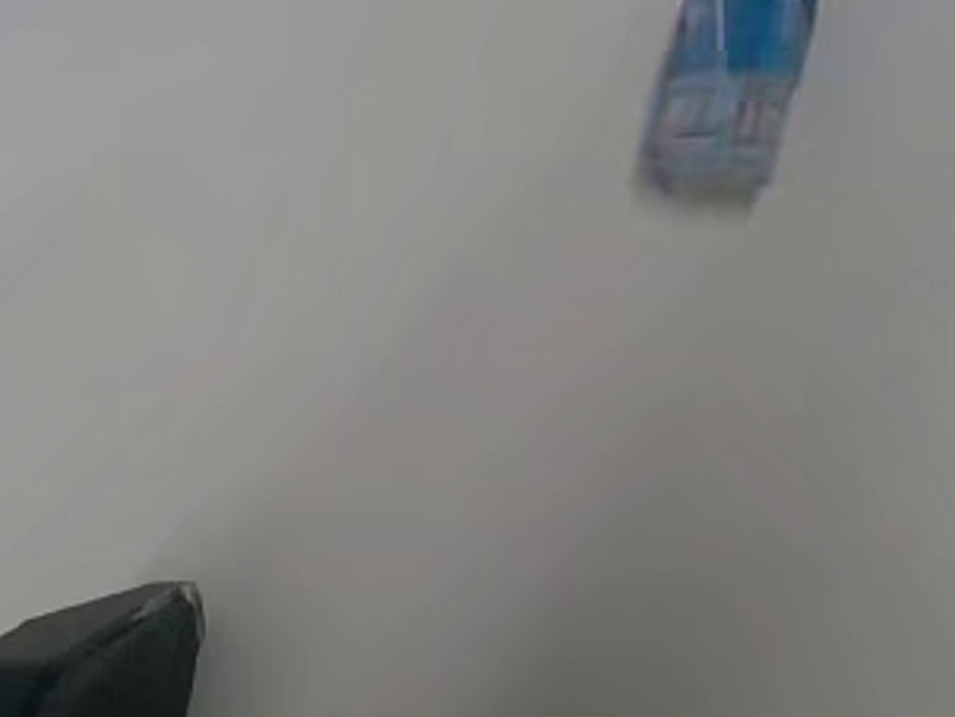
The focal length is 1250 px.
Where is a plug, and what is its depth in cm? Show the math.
Position in the image: (732, 67)
Opposite edges: (682, 10), (807, 44)
Size in pixels = √((807 − 682)² + (44 − 10)²) = 130 px
Actual size ≈ 1.3 cm
Distance = focal length × actual size / size in pixels = 1250 × 1.3 / 130 = 12.5 cm
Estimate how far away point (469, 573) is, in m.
0.105
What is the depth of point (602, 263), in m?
0.117
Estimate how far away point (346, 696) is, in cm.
10.1
